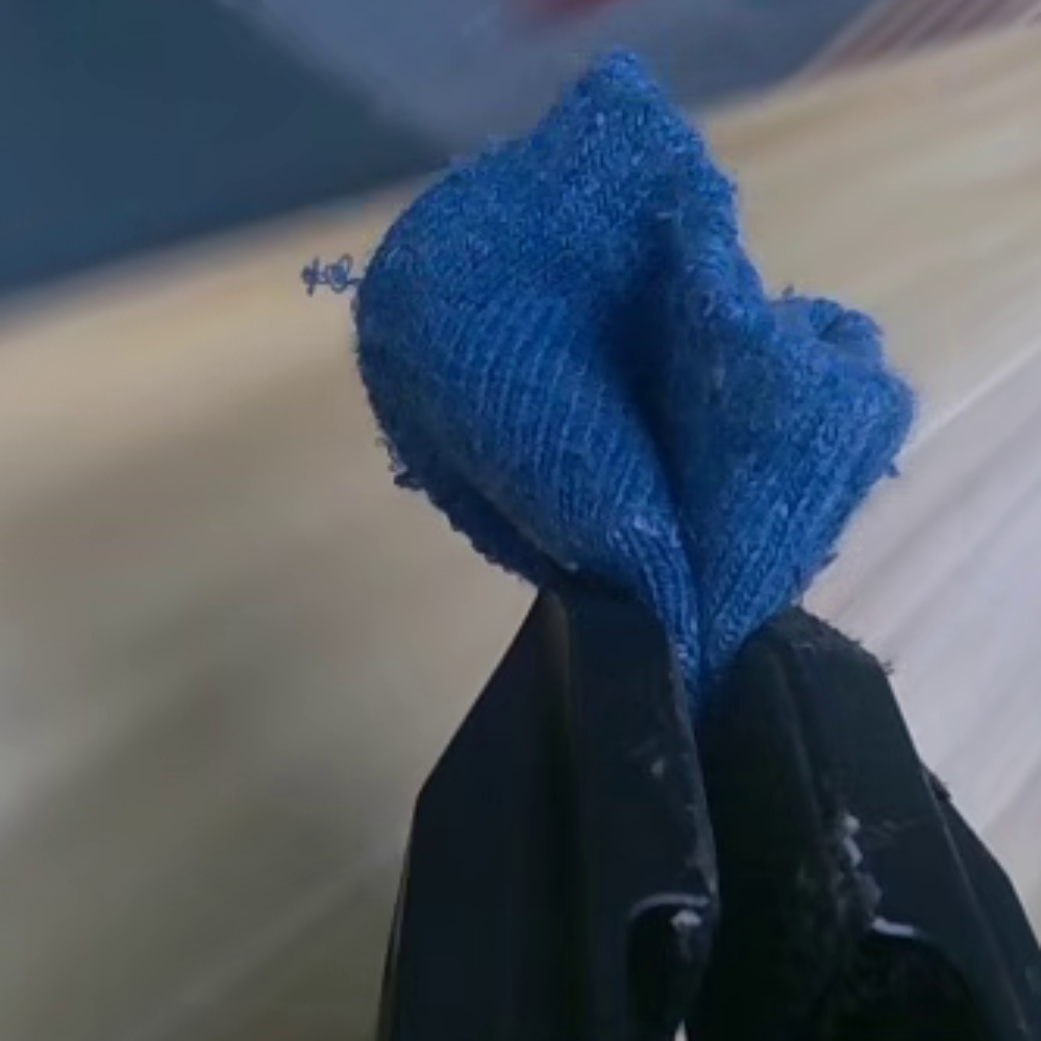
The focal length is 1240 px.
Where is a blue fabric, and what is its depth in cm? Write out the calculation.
Pixel: (586, 379)
Edges: (467, 532), (755, 272)
Size in the image = √((755 - 467)² + (532 - 272)²) = 388 px
Real size ≈ 2.8 cm
Depth = focal length · real size / size in the image = 1240 · 2.8 / 388 = 8.9 cm
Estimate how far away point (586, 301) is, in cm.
9.1
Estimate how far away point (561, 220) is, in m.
0.092
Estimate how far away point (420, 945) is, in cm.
6.0
